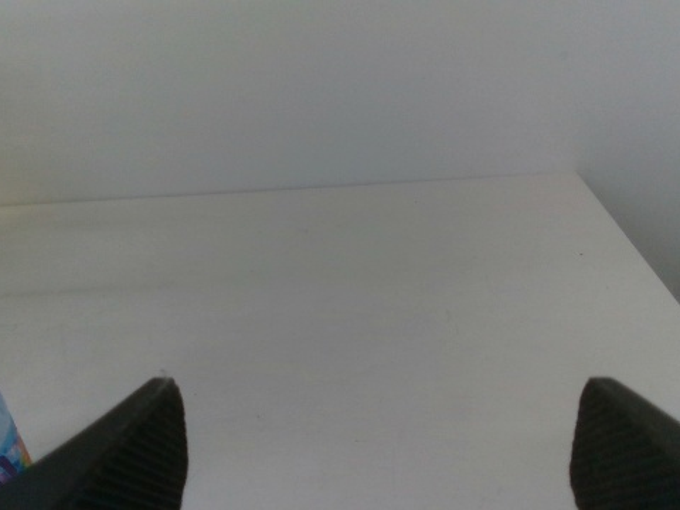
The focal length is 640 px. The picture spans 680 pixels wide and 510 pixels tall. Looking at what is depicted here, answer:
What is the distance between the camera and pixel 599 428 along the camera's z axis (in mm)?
106

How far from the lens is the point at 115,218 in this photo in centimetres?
60.3

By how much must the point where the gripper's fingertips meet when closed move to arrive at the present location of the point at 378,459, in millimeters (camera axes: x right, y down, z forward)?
(13, 70, 203)

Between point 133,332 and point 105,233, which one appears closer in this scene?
point 133,332

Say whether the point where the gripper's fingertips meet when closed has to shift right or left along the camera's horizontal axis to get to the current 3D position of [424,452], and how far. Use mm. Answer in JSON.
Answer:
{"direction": "right", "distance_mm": 36}

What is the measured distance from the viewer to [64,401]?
0.376m

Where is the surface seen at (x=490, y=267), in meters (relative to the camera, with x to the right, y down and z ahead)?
(0.113, 0.009, 0.481)

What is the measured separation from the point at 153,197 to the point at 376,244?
0.825ft

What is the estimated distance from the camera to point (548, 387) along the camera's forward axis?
0.360 m

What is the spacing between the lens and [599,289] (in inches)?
17.57

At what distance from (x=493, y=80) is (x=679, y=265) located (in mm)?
297

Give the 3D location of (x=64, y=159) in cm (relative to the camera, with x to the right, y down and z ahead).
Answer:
(-26.7, -9.3, 62.2)

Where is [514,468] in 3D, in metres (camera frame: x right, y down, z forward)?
(0.085, 0.103, 0.311)

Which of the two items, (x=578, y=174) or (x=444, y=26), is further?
(x=578, y=174)

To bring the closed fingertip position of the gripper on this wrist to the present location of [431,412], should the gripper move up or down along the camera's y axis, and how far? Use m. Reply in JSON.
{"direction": "down", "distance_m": 0.053}

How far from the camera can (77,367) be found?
40.4 centimetres

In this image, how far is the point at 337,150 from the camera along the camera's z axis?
2.035 feet

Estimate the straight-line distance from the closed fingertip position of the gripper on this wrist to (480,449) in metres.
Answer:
0.224

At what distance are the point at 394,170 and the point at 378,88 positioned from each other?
8.3cm

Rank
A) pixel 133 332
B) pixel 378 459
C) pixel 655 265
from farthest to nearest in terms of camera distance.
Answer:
pixel 655 265
pixel 133 332
pixel 378 459

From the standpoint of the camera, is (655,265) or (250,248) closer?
(250,248)

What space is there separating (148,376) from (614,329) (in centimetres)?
29.1

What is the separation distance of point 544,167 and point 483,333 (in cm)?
28.4

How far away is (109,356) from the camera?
412mm

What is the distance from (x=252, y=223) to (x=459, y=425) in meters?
0.302

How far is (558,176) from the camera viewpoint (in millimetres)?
628

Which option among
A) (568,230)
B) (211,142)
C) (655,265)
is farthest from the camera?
(655,265)
